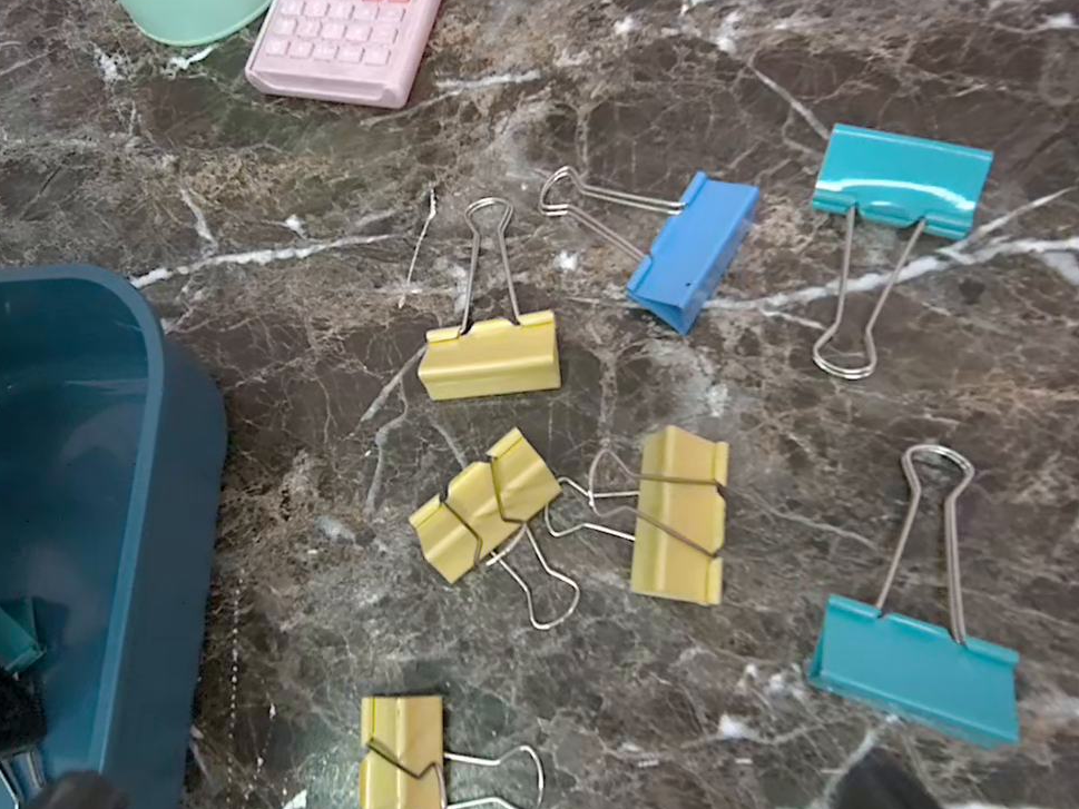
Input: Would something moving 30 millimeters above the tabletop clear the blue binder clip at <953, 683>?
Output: yes
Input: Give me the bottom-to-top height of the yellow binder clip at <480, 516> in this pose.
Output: I'd say 23 millimeters.
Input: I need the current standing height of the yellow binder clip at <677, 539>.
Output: Its top is 22 millimeters up.
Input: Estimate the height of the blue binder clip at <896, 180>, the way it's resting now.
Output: I'd say 19 millimeters.
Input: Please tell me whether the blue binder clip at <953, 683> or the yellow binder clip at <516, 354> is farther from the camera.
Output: I'd go with the yellow binder clip.
